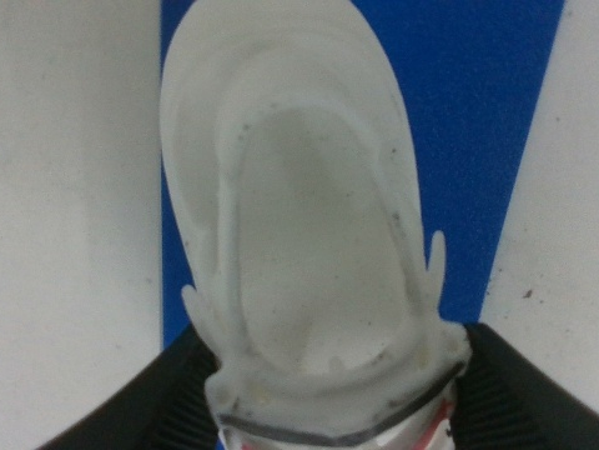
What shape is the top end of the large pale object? Rounded.
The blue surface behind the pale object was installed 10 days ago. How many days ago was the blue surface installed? The blue surface was installed 10 days ago.
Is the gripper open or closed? It can't be told for sure.
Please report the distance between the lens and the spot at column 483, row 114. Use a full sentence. The estimated depth of the spot at column 483, row 114 from the camera is 15.5 centimeters.
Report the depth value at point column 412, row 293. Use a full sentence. Point column 412, row 293 appears at a camera distance of 16.8 centimeters.
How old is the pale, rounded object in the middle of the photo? Can't tell from the photo.
